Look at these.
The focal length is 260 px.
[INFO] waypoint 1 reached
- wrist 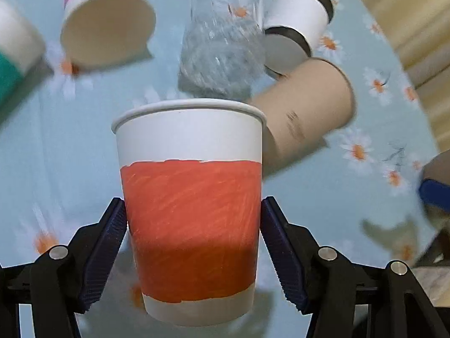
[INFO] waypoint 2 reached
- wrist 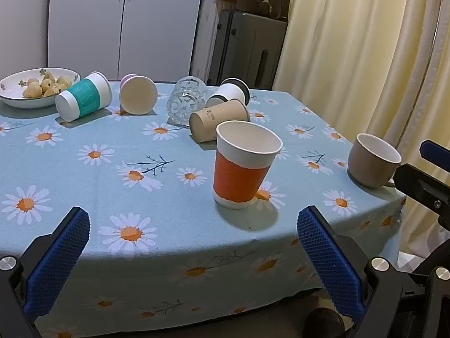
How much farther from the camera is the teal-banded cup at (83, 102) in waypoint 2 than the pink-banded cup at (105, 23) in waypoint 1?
25.9 centimetres

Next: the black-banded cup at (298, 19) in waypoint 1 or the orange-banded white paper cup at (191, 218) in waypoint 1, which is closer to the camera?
The orange-banded white paper cup

